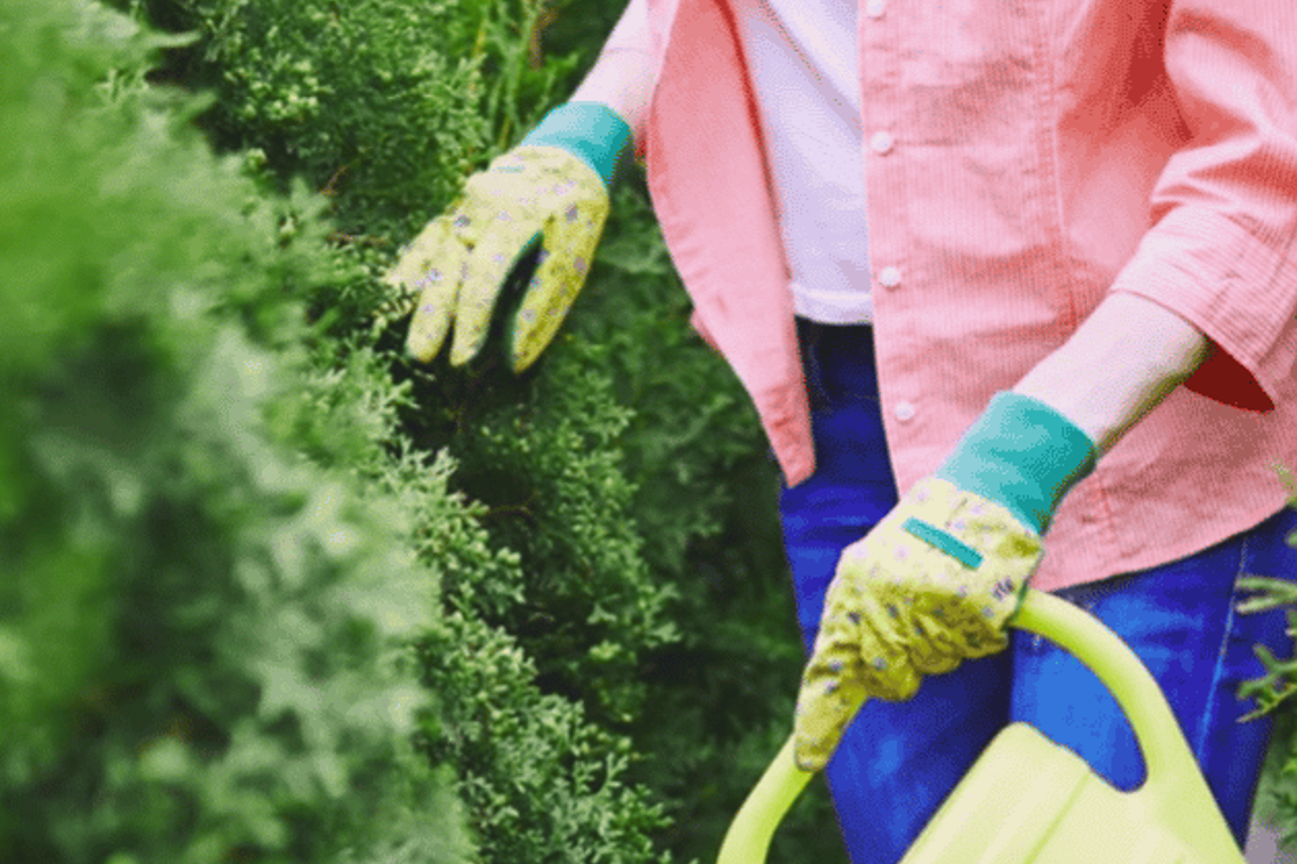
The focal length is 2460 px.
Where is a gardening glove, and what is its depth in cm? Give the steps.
Position in the image: (941, 568)
Endpoints: (796, 763), (1060, 417)
Span in the image = √((1060 − 796)² + (763 − 417)²) = 435 px
Physical span ≈ 24.9 cm
Depth = focal length × physical span / span in the image = 2460 × 24.9 / 435 = 140.8 cm
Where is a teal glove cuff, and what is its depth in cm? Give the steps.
Position in the image: (1021, 458)
Endpoints: (943, 460), (1095, 458)
Span in the image = √((1095 − 943)² + (460 − 458)²) = 152 px
Physical span ≈ 8.7 cm
Depth = focal length × physical span / span in the image = 2460 × 8.7 / 152 = 140.8 cm
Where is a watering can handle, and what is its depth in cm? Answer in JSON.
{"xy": [788, 786], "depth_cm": 144.4}
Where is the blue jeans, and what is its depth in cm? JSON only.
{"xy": [1075, 710], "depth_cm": 153.1}
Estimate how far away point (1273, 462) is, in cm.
155.1
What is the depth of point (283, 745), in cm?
87.4
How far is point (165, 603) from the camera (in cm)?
86.0
